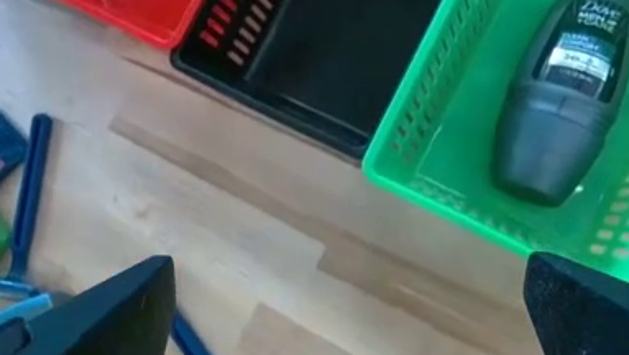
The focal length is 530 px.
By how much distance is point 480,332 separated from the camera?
0.843ft

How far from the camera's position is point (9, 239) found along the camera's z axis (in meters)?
0.33

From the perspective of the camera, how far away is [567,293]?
0.09m

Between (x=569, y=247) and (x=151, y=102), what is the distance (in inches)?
9.51

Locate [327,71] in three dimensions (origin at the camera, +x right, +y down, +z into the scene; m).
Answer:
(0.007, -0.057, 0.291)

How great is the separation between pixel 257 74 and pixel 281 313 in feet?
0.43

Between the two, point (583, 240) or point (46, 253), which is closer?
point (583, 240)

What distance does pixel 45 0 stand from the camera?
1.161 feet

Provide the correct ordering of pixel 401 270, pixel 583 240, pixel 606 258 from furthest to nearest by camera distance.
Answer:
pixel 401 270, pixel 583 240, pixel 606 258

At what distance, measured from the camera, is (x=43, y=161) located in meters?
0.34

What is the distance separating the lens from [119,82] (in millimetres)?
331

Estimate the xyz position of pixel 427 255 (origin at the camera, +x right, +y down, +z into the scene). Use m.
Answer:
(0.057, 0.039, 0.268)

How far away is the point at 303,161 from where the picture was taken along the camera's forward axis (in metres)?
0.29

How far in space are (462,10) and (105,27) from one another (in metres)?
0.22

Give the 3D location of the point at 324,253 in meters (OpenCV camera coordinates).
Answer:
(0.005, 0.040, 0.282)

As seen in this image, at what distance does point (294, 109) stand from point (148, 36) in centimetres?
8.2

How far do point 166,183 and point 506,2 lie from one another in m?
0.21

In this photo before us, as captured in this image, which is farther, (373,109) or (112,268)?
(112,268)

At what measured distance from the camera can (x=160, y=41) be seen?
0.26 m

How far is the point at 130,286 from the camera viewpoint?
0.286ft

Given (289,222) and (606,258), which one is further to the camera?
(289,222)

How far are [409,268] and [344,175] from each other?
59 mm

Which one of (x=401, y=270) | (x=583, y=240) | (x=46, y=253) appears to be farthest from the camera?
(x=46, y=253)
